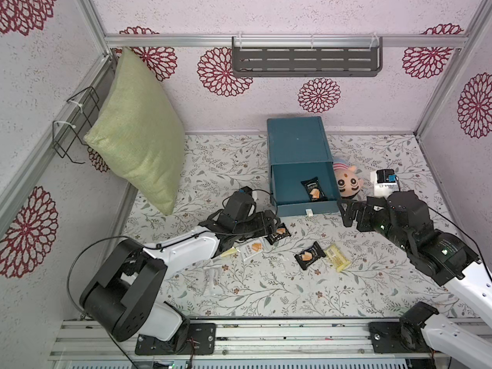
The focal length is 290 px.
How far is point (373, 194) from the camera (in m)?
1.050
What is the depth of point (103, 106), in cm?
81.2
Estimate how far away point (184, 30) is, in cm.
94.2
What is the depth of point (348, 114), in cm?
123.2
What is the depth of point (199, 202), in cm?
103.0
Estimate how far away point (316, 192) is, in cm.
85.6
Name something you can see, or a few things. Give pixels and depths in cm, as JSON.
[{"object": "black wire rack", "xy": [69, 136], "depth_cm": 77.0}, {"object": "green pillow", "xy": [147, 150], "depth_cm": 85.8}, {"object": "aluminium base rail", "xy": [337, 338], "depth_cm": 77.2}]
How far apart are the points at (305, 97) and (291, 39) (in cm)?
27.6
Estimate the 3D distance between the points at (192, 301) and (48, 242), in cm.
40.3
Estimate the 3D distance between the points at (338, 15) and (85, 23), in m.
0.782
